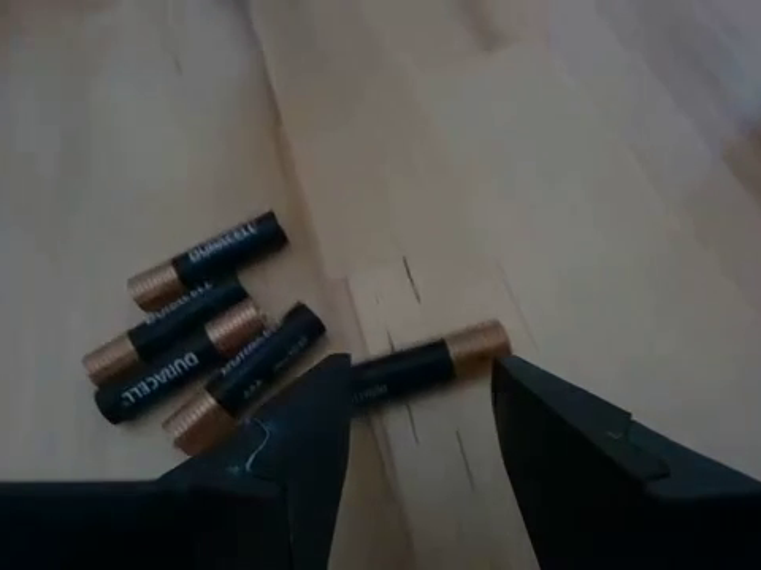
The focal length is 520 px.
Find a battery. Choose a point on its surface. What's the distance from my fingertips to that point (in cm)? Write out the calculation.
Where the fingertips would meet: pixel (418, 376), depth ~ 10.9 cm
Battery: pixel (254, 238), depth ~ 13.7 cm
Forward = object depth - fingertip depth = 13.7 - 10.9 = 2.8 cm
Right of the fingertips ~ -4.1 cm
Down from the fingertips ~ -3.2 cm
Distance = sqrt(forward**2 + right**2 + down**2) = sqrt(2.8**2 + (-4.1)**2 + (-3.2)**2) = 5.9 cm
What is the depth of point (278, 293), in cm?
13.8
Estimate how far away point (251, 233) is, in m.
0.137
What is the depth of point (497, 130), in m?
0.155
